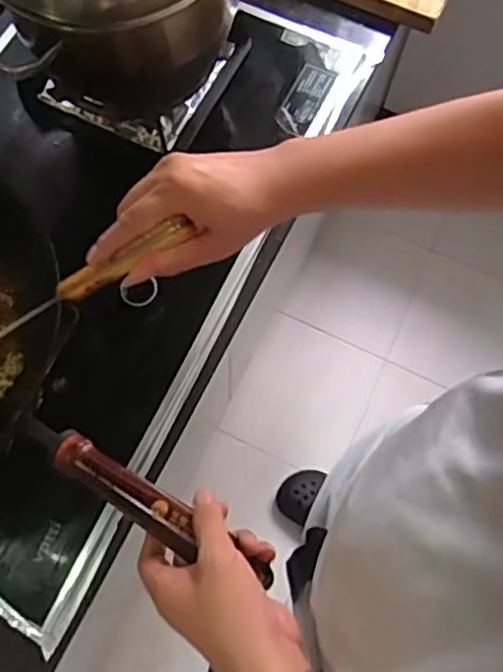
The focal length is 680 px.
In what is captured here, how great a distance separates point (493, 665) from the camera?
305 millimetres

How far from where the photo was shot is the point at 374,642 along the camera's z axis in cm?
39.3

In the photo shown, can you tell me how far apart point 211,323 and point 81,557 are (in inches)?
11.08

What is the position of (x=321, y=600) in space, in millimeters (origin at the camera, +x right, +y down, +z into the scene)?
(44, 166, 463)

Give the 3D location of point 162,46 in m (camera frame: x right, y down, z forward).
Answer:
(-0.091, -0.295, 0.658)

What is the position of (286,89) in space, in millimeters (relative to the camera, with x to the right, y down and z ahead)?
(48, -338, 893)

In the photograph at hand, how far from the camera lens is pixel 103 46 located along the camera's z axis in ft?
2.040

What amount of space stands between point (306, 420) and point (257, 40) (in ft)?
2.884

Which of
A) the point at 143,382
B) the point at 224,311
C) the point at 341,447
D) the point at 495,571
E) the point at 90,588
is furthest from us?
the point at 341,447

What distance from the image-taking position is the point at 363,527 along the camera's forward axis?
1.439 feet

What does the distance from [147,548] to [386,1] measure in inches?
30.58

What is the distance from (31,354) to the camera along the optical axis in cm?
65.5

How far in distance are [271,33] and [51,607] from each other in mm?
745

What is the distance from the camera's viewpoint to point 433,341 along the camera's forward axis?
1.601m

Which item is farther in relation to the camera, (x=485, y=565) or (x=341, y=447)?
(x=341, y=447)

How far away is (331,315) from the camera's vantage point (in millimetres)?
1583

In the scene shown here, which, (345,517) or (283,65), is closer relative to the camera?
(345,517)

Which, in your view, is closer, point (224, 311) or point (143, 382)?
point (224, 311)

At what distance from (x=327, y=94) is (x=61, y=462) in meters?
0.584

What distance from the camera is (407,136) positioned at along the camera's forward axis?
468 mm

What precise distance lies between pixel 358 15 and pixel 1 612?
867 mm

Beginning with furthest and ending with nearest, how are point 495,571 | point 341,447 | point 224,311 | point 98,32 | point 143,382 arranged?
point 341,447, point 143,382, point 224,311, point 98,32, point 495,571

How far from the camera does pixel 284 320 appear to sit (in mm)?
1568
